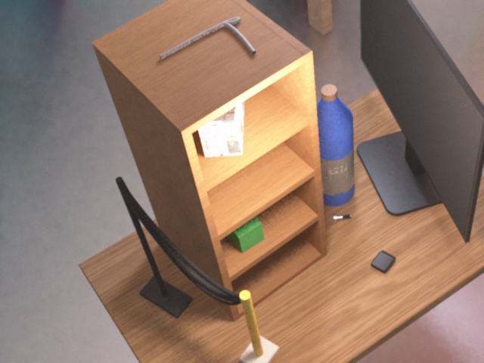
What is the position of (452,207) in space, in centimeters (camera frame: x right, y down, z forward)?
(40.1, 5.0, 145.6)

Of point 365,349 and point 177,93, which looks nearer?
point 177,93

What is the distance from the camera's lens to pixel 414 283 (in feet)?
4.98

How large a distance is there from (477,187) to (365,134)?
0.49 metres

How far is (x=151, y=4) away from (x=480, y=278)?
1.83m

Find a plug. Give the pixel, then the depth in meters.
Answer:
(383, 262), 1.545 meters

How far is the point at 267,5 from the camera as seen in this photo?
3.20 m

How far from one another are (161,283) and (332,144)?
43.5 centimetres

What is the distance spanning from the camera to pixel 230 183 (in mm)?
1367

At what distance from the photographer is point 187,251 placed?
4.993ft

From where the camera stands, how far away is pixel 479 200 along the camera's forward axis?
162.5cm

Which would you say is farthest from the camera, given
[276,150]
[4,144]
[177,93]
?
[4,144]

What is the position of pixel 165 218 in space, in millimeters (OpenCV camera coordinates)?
(-150, 73, 1515)

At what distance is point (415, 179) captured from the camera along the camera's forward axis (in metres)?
1.67

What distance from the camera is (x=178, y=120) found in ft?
3.60

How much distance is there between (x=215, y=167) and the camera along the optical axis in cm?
121.4

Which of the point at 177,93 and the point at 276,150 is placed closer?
the point at 177,93

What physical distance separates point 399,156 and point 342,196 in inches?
7.07
